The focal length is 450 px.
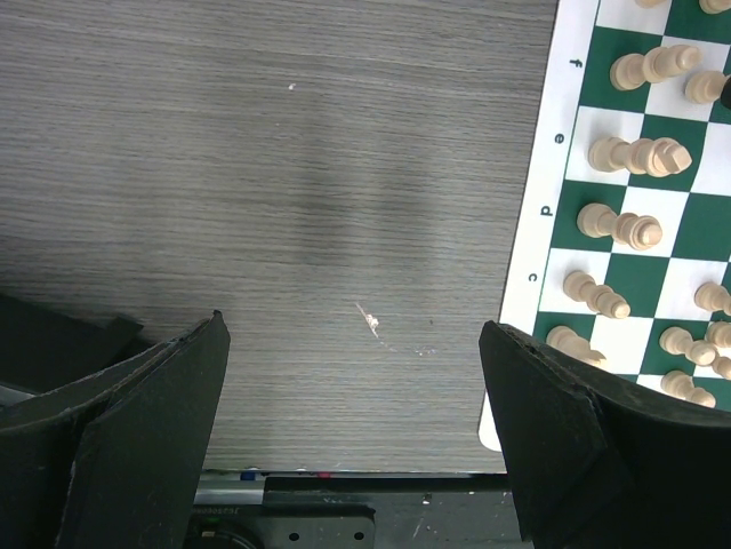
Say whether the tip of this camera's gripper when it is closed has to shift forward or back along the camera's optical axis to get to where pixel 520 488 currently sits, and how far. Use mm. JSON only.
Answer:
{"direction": "back", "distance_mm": 34}

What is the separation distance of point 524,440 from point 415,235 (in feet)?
0.47

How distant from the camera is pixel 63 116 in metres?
0.21

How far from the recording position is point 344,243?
0.774 feet

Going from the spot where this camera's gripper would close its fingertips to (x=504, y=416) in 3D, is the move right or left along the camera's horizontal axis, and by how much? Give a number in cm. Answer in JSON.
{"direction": "right", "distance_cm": 4.3}

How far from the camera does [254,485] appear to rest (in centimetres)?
27.2

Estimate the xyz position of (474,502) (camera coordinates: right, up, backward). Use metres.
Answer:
(0.070, -0.146, -0.289)

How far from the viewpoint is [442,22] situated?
0.693 ft

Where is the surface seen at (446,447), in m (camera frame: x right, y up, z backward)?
(0.049, -0.106, -0.277)

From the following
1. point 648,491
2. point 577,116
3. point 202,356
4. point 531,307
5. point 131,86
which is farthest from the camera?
point 531,307

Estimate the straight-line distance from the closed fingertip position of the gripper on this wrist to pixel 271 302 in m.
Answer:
0.10

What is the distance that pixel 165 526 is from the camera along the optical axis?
0.10 meters

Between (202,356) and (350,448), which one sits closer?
(202,356)

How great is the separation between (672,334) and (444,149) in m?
0.17

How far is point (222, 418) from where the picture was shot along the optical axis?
0.26 metres

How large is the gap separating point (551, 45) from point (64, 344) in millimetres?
273

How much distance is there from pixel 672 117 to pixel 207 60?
0.24 meters

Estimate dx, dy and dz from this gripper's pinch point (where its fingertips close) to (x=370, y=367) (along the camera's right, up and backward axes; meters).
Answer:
(0.006, -0.034, -0.108)

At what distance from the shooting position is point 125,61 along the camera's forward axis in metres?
0.20

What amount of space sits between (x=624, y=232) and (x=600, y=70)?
84 mm

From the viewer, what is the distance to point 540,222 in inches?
9.50

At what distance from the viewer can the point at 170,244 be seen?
0.747 ft

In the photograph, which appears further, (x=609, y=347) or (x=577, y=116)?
(x=609, y=347)

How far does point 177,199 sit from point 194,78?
0.189 ft

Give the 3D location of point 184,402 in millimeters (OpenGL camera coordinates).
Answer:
(-45, -31, -111)

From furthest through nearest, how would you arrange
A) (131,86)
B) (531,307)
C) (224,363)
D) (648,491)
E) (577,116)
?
(531,307) → (577,116) → (131,86) → (224,363) → (648,491)

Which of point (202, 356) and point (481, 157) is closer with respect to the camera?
point (202, 356)
